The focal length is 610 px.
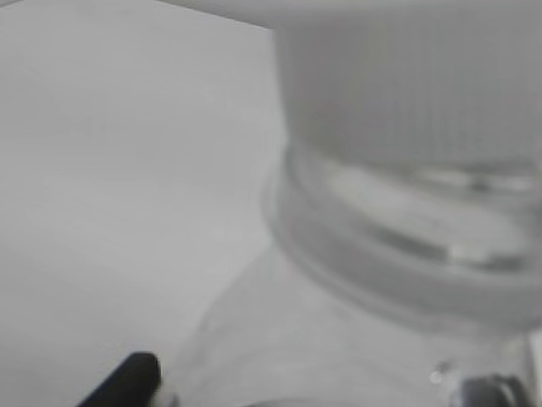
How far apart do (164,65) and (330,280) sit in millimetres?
287

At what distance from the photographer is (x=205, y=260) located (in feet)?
1.02

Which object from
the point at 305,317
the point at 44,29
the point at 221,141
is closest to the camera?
the point at 305,317

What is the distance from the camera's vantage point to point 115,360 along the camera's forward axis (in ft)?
0.82

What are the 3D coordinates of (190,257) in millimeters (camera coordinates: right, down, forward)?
(-41, 28, 313)

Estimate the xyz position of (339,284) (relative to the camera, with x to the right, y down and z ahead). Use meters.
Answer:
(0.037, 0.043, 0.329)

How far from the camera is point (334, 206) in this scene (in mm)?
380

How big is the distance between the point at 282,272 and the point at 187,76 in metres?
0.26

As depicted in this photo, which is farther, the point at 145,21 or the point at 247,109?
the point at 145,21

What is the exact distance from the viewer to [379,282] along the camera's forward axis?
0.33 m

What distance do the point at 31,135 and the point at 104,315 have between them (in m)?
0.17

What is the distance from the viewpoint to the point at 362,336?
287 millimetres

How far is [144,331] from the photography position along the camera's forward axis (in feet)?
0.87

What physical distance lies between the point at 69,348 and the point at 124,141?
18.5 centimetres

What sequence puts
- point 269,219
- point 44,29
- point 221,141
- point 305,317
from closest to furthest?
point 305,317
point 269,219
point 221,141
point 44,29

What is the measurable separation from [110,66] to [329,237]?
0.26 m

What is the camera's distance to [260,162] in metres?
0.41

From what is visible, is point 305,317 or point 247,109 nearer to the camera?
point 305,317

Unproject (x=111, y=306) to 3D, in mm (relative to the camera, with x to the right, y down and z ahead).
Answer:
(-71, 46, 275)

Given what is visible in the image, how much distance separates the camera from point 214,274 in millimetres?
305

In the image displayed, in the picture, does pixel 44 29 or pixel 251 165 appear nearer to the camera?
pixel 251 165

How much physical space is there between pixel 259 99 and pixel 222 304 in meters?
0.26

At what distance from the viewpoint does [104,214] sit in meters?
0.34
